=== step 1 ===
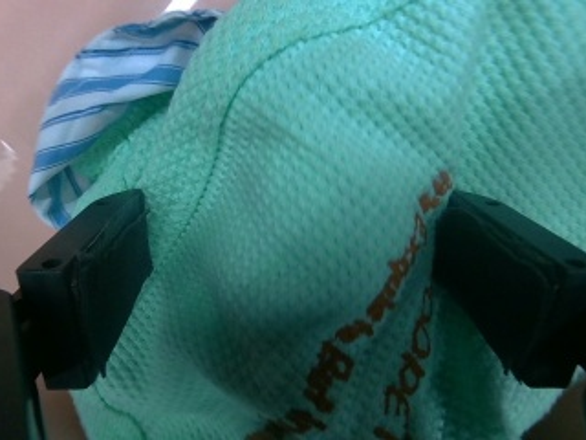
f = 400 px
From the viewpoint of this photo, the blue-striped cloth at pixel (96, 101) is 0.09 metres away.
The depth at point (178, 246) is 0.09 metres.
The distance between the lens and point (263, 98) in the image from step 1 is 0.08 metres.
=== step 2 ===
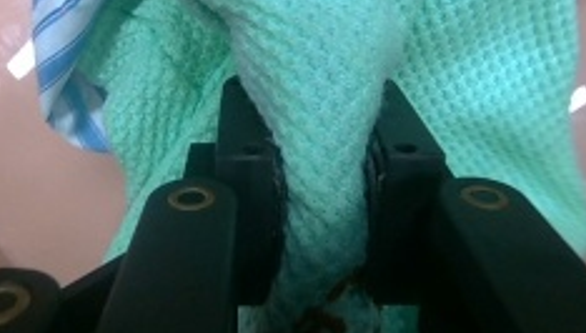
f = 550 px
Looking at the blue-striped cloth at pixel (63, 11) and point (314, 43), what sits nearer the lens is point (314, 43).
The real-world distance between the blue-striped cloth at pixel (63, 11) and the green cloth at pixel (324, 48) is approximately 0.06 metres.
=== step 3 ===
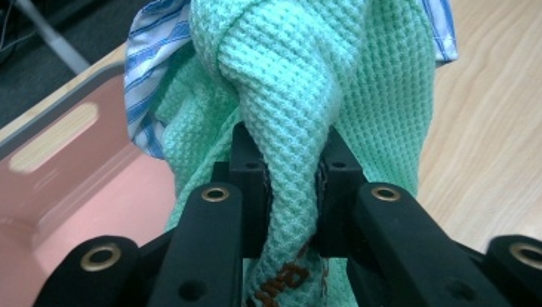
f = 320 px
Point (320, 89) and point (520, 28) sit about 0.41 metres from each other.
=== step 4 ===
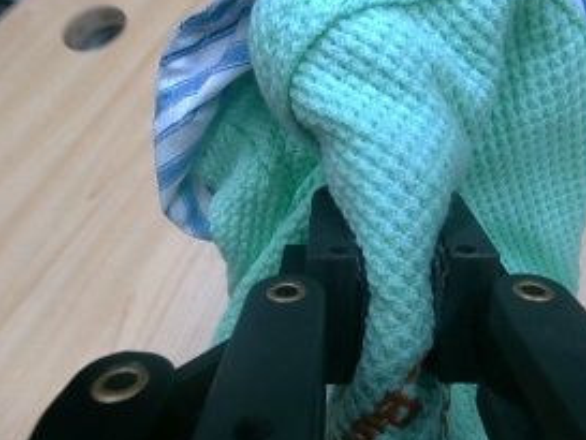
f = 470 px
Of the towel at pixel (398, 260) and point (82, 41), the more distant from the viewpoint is point (82, 41).
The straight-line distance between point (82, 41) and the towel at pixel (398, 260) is 0.37 metres.
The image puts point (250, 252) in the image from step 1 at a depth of 0.08 metres.
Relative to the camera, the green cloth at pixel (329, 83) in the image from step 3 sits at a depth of 0.09 metres.
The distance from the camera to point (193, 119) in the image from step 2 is 0.11 metres.
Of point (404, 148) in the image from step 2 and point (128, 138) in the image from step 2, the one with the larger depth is point (128, 138) in the image from step 2.
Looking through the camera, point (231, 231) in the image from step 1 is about 0.08 metres away.
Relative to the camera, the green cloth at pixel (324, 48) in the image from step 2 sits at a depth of 0.08 metres.
